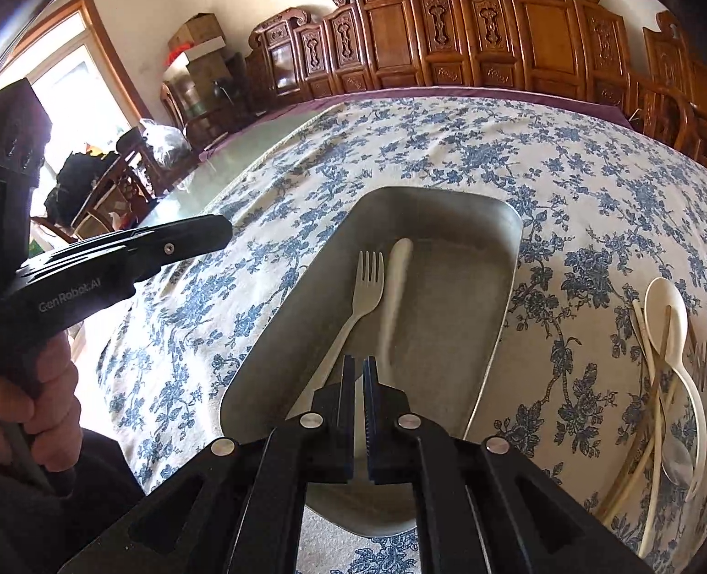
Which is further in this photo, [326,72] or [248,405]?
[326,72]

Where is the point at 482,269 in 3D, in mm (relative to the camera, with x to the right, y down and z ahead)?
(99, -14, 201)

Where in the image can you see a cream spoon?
[658, 301]

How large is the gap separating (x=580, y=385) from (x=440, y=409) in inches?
3.74

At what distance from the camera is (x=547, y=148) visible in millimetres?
284

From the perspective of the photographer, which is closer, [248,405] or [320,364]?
[248,405]

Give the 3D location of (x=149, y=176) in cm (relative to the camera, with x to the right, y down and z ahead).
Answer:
(-114.6, -63.2, 118.9)

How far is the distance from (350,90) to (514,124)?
117.4cm

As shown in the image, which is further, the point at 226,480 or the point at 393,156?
the point at 393,156

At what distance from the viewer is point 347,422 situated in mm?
81

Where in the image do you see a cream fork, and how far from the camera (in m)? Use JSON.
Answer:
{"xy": [368, 287], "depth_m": 0.214}

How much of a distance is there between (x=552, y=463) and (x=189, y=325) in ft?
1.105

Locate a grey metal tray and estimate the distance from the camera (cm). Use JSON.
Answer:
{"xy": [507, 284], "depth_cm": 18.6}

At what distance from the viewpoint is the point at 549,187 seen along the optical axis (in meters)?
0.238

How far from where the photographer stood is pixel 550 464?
10.6cm

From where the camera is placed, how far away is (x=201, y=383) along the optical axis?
8.40 inches

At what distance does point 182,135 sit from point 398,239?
1.884m

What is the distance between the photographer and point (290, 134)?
559mm

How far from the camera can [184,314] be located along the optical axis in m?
0.283

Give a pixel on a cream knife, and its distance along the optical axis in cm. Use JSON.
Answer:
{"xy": [395, 289], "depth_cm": 20.7}

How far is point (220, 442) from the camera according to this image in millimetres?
65
